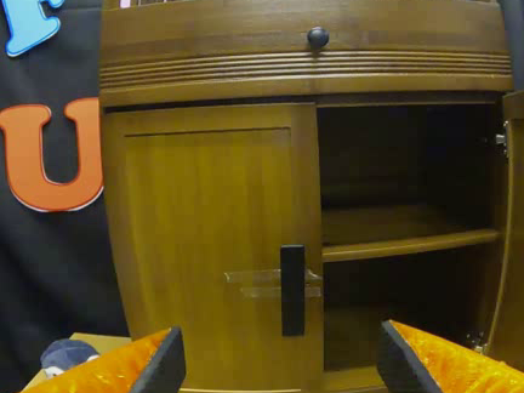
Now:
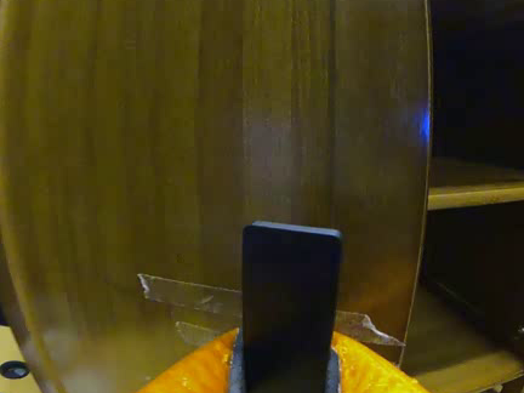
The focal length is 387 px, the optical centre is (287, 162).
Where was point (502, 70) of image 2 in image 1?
[454, 143]
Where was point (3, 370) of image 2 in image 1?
hidden
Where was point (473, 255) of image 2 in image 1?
[444, 278]
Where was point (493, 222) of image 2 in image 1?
[453, 255]
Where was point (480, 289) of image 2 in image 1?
[448, 304]
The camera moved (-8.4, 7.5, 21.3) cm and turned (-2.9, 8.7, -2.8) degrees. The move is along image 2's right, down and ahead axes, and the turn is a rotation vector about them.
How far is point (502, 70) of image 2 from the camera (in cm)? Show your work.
In image 1: (454, 143)
Lens distortion: too large to triangulate
Depth by eye ≈ 41.9 cm
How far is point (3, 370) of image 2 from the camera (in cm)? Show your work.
In image 1: hidden, so can't triangulate
Depth by eye ≈ 40.4 cm
